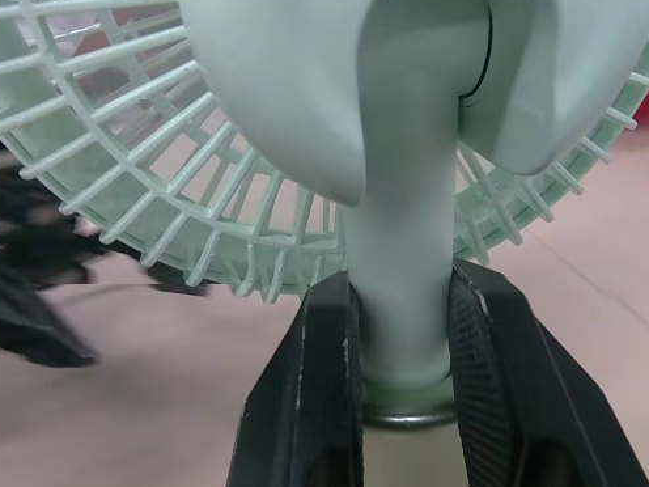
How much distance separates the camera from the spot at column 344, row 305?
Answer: Around 0.077 m.
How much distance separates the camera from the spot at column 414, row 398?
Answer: Around 0.091 m.
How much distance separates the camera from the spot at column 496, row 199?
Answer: Around 0.101 m.
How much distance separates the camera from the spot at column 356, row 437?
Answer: Around 0.062 m.
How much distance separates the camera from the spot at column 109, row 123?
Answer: Around 0.090 m.
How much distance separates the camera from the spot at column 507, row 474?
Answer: Around 0.060 m.
